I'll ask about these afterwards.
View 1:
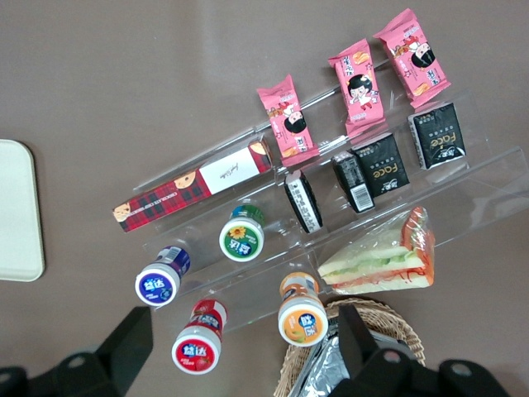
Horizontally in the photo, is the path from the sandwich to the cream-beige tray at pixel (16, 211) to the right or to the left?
Left.
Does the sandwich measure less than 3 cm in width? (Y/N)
N.
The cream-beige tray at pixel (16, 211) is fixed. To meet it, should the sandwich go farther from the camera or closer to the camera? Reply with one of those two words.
Farther.
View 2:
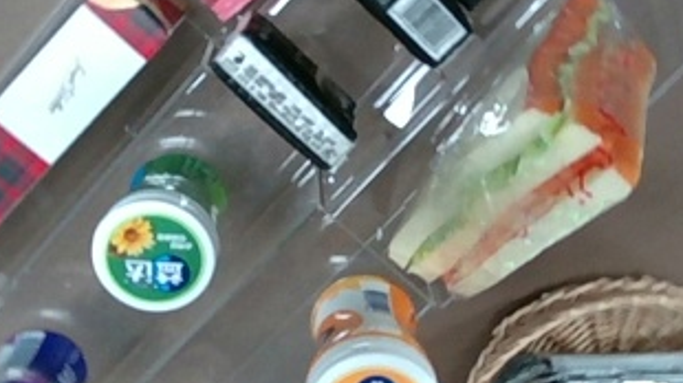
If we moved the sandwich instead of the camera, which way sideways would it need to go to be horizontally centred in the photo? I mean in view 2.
Left.
